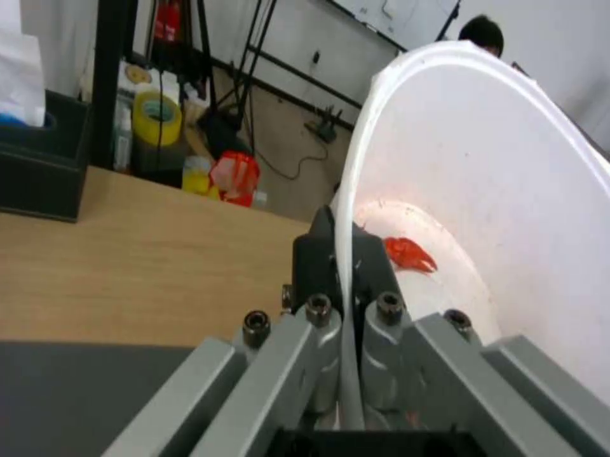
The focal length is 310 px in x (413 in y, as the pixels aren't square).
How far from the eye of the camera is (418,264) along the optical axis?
8.48 inches

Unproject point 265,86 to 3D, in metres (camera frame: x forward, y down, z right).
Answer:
(2.926, -1.021, -0.372)

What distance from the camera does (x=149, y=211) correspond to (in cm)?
57.8

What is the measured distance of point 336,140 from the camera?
3209 mm

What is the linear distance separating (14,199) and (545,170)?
62.2 cm

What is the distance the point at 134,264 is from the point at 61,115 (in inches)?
8.00

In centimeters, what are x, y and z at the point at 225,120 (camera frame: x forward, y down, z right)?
(220.4, -58.2, -56.6)

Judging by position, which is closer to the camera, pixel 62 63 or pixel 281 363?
pixel 281 363

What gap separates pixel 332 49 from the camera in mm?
2884

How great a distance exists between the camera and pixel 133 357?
0.430 m

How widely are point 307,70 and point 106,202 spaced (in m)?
2.678

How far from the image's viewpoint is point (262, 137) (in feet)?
8.300

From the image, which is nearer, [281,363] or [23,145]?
[281,363]

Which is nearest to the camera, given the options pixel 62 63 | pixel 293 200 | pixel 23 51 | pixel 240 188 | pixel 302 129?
pixel 23 51

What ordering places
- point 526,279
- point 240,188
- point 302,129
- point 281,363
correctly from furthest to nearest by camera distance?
point 302,129 → point 240,188 → point 526,279 → point 281,363

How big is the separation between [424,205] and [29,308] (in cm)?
49.0

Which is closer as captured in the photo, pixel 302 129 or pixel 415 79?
pixel 415 79

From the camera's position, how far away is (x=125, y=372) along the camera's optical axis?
0.416m

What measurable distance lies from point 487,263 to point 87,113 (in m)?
0.583

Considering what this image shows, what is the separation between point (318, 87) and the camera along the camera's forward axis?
10.022ft

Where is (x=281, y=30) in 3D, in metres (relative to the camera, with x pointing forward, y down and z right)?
(2.693, -1.305, -0.204)

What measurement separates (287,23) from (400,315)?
2916 mm

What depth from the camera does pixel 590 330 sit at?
194 millimetres
